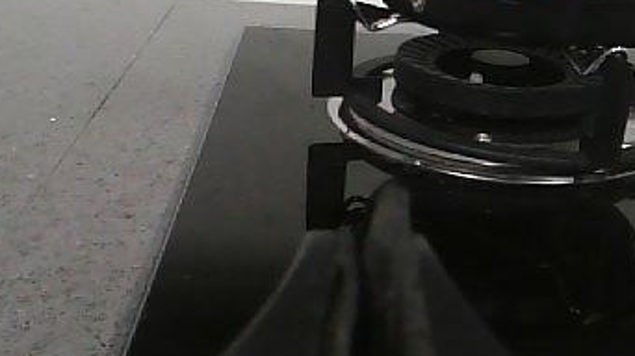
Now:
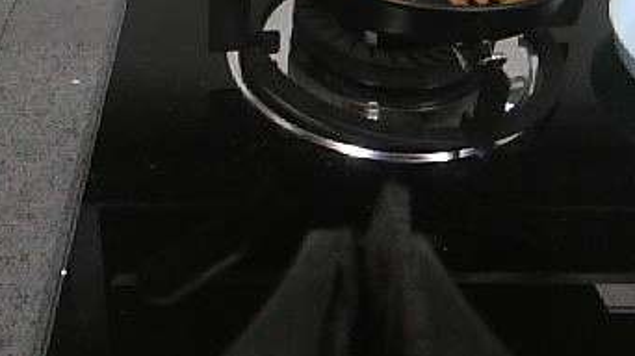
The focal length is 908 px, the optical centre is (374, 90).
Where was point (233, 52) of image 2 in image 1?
[335, 99]
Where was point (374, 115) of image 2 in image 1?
[485, 140]
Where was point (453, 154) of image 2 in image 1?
[575, 178]
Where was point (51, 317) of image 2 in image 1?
[149, 283]
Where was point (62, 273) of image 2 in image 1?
[161, 251]
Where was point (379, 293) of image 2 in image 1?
on the gripper
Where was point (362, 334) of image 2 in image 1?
on the gripper
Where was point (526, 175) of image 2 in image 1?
out of view
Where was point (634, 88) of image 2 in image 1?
out of view
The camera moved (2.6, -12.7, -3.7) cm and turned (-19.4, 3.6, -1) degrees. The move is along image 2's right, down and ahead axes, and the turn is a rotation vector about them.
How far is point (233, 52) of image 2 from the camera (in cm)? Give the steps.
In image 1: (335, 99)
Lens distortion: small
Corrected for the turn = (335, 99) rotated by (19.4, -3.6, 1) degrees = (276, -222)
Disparity in y = -222 - 52 = -274 px
Pixels from centre = -222 - 90 = -312 px
Depth = (focal length * move down - pixels from centre * move ahead) / disparity = (908 * (-12.7) - (-312) * (-3.7)) / (-274) = (-11531.6 - 1154.4) / (-274) = -12686 / (-274) = 46.3 cm
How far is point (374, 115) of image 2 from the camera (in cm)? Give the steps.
In image 1: (485, 140)
Lens distortion: small
Corrected for the turn = (485, 140) rotated by (19.4, -3.6, 1) degrees = (432, -173)
Disparity in y = -173 - 115 = -288 px
Pixels from centre = -173 - 90 = -263 px
Depth = (focal length * move down - pixels from centre * move ahead) / disparity = (908 * (-12.7) - (-263) * (-3.7)) / (-288) = (-11531.6 - 973.1) / (-288) = -12504.7 / (-288) = 43.4 cm
